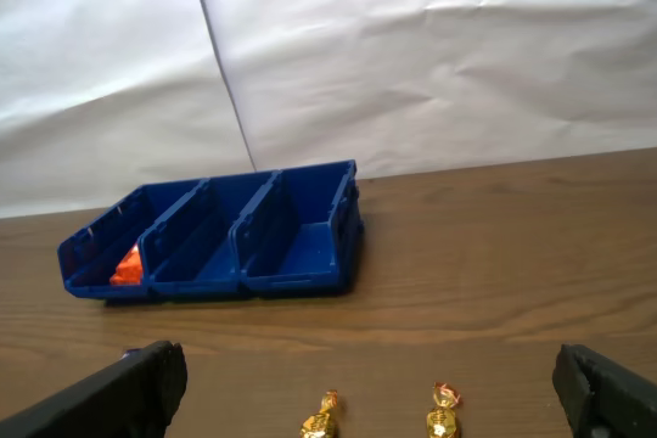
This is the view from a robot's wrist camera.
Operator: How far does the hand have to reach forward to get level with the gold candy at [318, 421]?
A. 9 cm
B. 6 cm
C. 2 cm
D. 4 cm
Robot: A
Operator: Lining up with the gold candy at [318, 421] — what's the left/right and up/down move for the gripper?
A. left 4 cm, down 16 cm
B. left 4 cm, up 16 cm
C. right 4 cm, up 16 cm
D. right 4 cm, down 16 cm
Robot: A
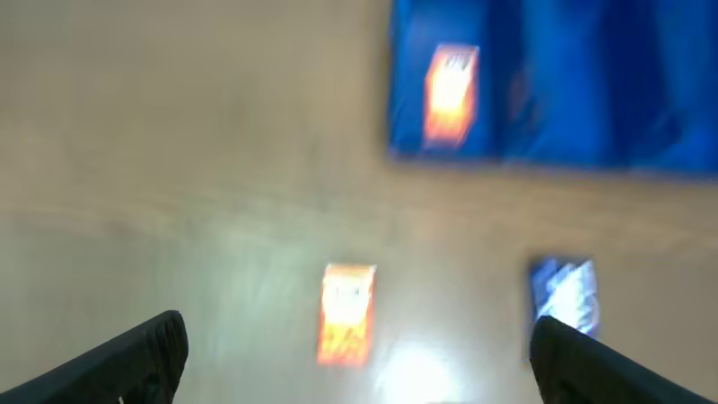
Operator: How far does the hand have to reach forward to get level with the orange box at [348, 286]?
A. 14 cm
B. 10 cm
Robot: A
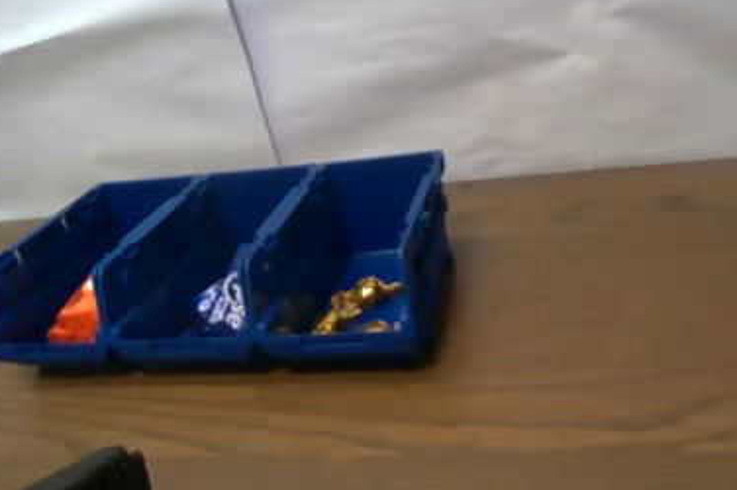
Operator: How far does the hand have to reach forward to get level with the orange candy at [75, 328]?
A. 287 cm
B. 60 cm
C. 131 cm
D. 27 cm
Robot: D
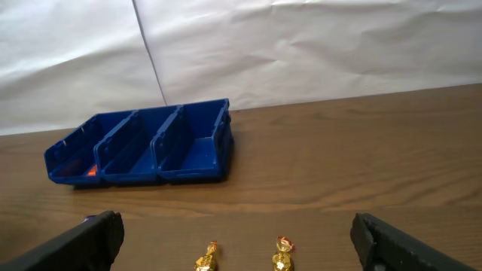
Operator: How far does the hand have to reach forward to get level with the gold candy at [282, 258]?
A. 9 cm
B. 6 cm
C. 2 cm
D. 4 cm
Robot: A
